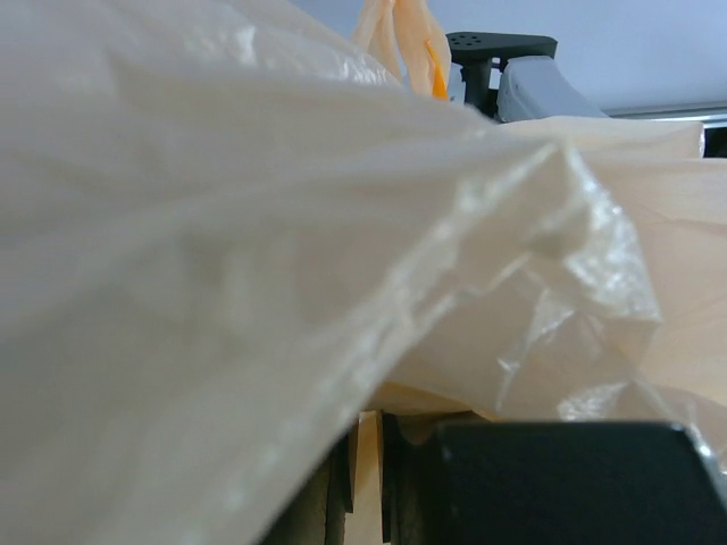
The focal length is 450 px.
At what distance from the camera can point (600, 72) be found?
68.9 cm

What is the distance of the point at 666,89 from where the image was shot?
72.0 centimetres

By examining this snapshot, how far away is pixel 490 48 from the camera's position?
0.453 metres

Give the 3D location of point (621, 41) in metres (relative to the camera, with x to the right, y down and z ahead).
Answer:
(0.369, -0.341, 0.644)

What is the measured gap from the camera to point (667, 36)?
2.096ft

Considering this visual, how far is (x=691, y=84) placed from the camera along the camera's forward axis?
0.713 metres

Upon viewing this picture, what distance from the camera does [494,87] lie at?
51.0 cm

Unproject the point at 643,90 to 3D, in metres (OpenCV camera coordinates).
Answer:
(0.448, -0.302, 0.721)

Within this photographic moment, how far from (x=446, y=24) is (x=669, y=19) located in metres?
0.315

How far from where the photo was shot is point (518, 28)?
2.052 ft

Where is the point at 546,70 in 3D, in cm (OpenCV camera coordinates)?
(17.7, -20.4, 44.2)

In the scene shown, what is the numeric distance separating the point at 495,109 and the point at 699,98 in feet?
1.564

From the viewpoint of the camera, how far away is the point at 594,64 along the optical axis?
67.6 centimetres

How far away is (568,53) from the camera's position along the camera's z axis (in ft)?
2.167
